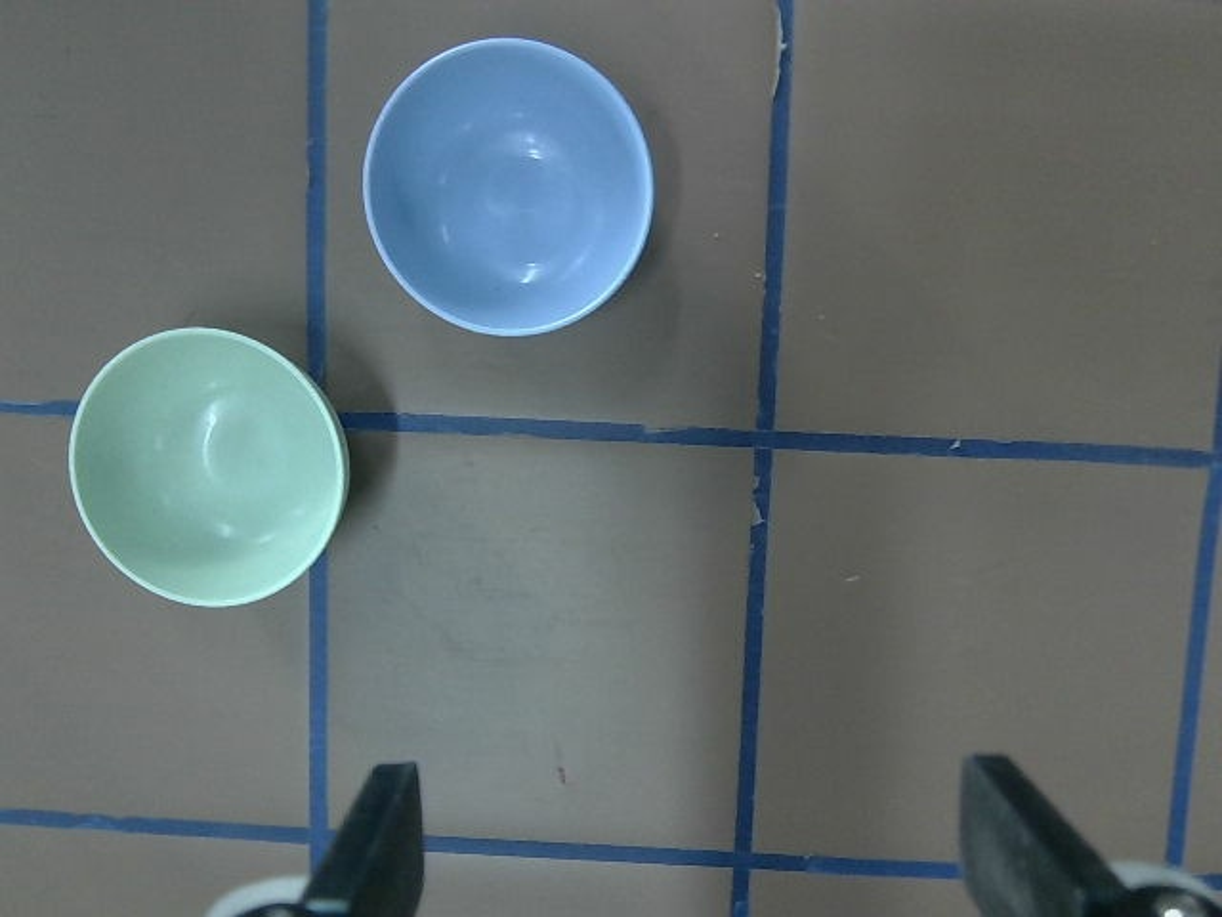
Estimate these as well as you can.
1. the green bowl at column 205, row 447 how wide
Around 5.3 inches across.
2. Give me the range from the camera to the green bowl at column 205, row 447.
Estimated at 18.6 inches.
